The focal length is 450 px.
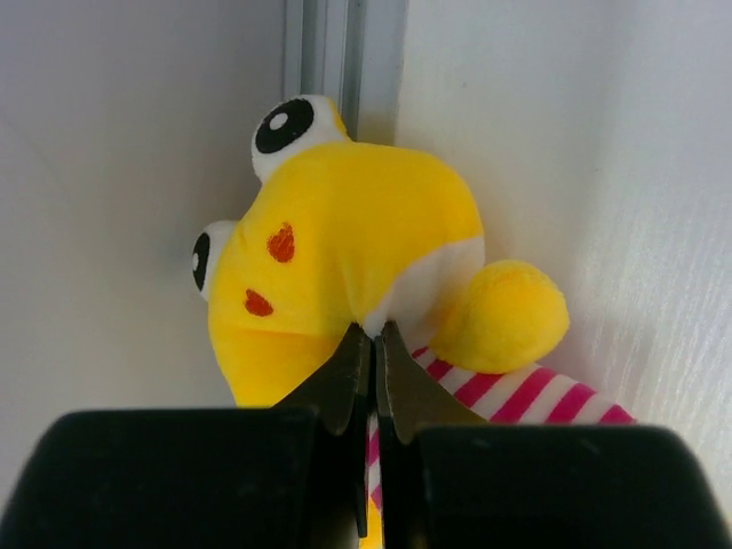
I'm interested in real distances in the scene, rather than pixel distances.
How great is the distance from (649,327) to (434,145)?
0.10 metres

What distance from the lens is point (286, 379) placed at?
0.465ft

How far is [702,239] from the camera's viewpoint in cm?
14.0

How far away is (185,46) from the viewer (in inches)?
6.59

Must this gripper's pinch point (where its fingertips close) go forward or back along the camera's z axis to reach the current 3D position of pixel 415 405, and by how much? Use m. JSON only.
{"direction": "back", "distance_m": 0.070}

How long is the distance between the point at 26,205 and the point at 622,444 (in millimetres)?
156

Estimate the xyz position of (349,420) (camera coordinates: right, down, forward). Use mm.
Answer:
(-4, 23, 71)

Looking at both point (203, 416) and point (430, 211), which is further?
point (430, 211)

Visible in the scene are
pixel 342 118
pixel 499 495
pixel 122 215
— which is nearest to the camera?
pixel 499 495

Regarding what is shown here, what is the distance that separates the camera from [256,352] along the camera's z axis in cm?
14.6

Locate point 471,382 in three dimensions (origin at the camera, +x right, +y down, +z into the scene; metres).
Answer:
(0.031, 0.034, 0.140)

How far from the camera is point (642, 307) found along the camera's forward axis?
0.15m

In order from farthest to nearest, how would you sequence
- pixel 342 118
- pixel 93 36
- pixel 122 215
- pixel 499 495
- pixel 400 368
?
pixel 342 118 → pixel 122 215 → pixel 93 36 → pixel 400 368 → pixel 499 495

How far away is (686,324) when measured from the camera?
0.482ft

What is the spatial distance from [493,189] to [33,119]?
146 millimetres

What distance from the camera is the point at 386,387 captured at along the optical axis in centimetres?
8.9

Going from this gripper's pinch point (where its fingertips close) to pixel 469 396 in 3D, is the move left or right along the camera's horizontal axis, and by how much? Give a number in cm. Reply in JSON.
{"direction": "right", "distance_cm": 2.9}

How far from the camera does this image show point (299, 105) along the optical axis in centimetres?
16.4

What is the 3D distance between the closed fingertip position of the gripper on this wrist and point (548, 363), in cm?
7.0

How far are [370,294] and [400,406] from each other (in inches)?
2.18

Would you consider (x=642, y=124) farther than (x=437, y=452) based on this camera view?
Yes

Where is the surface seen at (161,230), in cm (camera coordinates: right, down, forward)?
(-8.2, -1.7, 17.3)

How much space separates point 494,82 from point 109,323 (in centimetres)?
16.2

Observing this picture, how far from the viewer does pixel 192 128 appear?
0.18 meters

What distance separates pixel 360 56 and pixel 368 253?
3.68 inches

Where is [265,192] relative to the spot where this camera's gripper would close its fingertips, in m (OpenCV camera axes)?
(-0.037, -0.047, 0.004)
